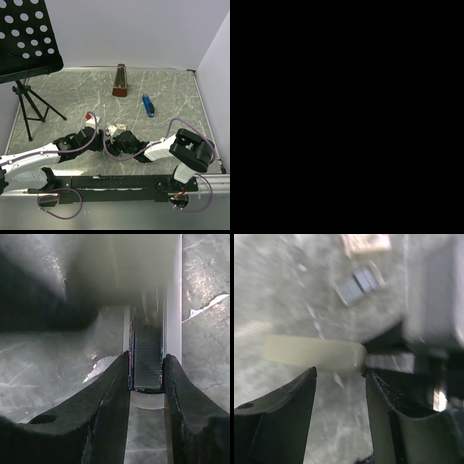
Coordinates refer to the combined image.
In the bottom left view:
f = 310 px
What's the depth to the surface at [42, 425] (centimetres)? 7.0 centimetres
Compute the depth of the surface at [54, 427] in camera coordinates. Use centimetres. 6.9 centimetres
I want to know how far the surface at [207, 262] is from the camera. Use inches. 6.3 inches
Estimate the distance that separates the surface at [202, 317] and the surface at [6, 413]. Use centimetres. 12.0 centimetres
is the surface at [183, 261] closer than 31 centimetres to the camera Yes
